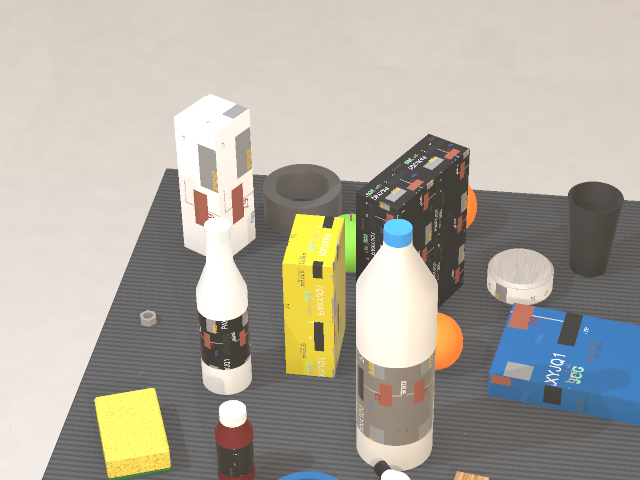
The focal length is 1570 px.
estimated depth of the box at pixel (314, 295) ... 1.84 m
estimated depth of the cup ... 2.01 m
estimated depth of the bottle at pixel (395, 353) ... 1.68 m
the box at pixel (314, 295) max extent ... 0.20 m
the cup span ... 0.12 m
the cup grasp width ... 0.06 m
